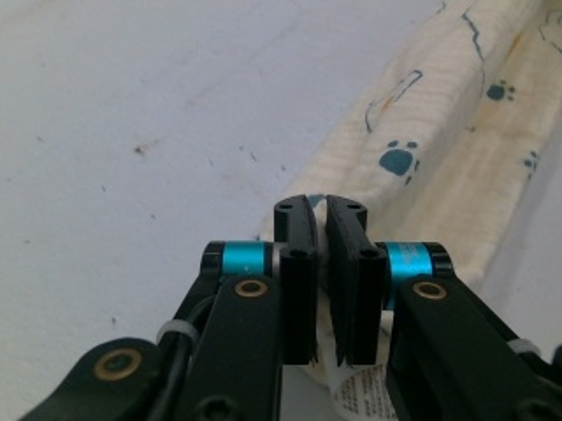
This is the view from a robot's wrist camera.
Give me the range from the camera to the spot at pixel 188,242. 16.1 centimeters
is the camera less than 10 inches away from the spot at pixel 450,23 yes
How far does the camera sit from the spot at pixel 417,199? 15.7 centimeters
